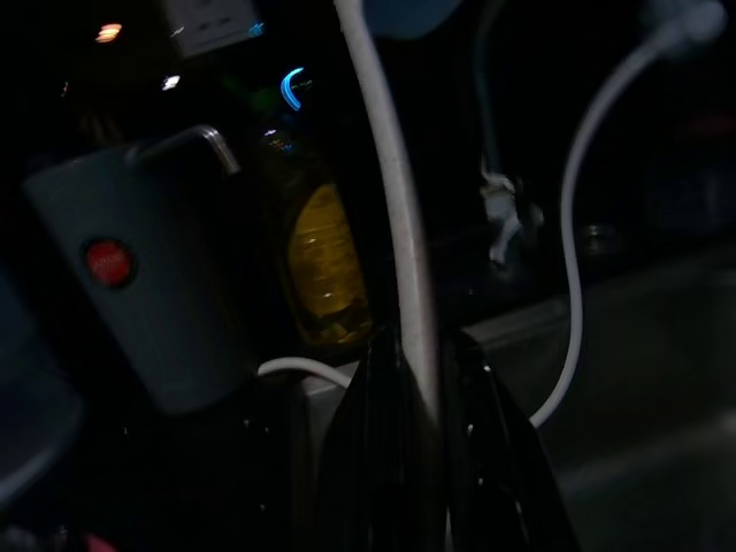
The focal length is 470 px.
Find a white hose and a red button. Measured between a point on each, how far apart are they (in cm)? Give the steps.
White hose: at (290, 362), depth ≈ 44.0 cm
Red button: at (108, 259), depth ≈ 35.3 cm
Gap across the image ≈ 15.4 cm
Depth gap = 44.0 − 35.3 = 8.7 cm
Distance = √(gap across the image² + depth gap²) = √(15.4² + 8.7²) = 17.7 cm
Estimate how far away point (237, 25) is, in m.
0.433
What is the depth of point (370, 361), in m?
0.087
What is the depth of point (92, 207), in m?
0.342
